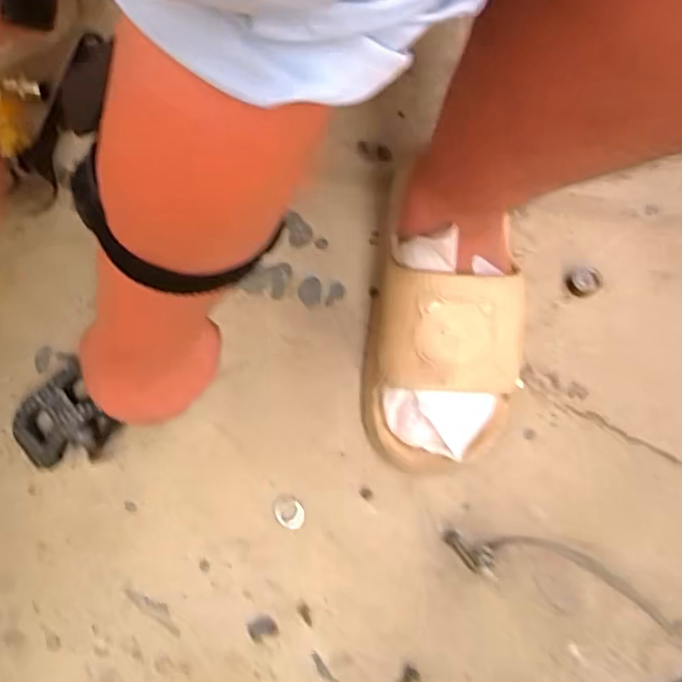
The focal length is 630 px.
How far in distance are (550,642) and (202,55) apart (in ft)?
1.628

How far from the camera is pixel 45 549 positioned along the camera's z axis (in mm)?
503

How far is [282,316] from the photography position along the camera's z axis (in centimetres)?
55.1

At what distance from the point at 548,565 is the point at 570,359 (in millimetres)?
163

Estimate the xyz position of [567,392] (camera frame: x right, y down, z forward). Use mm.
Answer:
(187, 41, 542)

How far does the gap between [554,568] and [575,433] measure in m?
0.105

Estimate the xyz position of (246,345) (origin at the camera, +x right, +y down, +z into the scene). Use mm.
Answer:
(-82, 3, 543)

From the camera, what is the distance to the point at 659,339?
55.2 centimetres

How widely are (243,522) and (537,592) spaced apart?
23.1cm

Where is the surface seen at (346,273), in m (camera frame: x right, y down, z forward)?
(0.004, -0.061, 0.562)

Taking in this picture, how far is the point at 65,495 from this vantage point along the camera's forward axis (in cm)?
51.0

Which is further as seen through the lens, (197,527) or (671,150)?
(197,527)

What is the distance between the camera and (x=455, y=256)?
0.464 meters

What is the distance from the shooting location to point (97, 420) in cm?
52.0

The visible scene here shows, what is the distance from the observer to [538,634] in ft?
1.654

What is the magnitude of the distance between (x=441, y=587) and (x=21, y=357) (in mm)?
392

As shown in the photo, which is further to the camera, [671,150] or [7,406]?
[7,406]

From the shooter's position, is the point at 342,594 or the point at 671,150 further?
the point at 342,594

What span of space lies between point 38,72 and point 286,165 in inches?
21.06

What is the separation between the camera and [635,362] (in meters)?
0.547

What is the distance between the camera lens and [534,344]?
54.8cm
